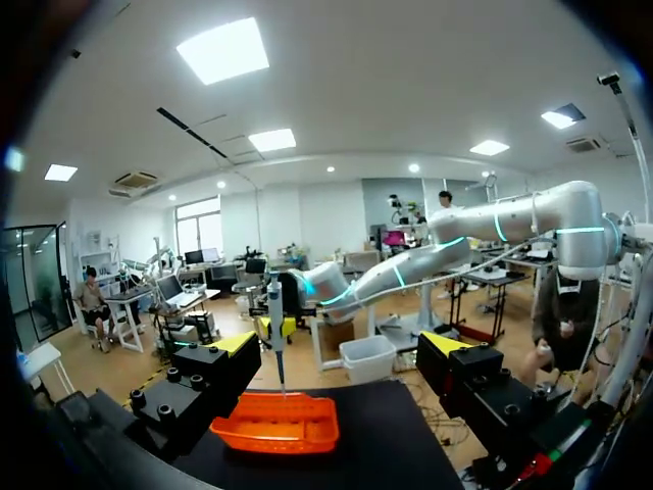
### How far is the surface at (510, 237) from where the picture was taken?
36.4 cm.

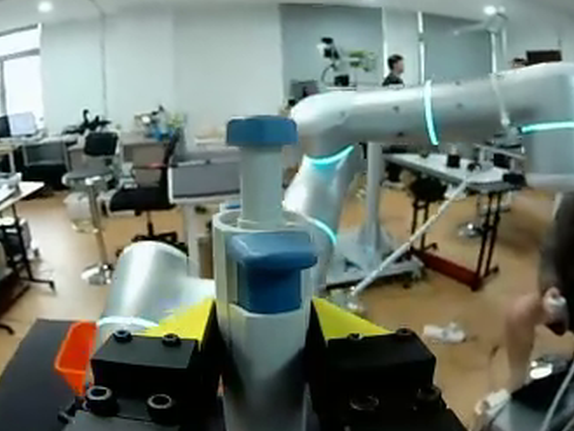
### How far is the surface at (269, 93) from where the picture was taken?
515.2 cm.

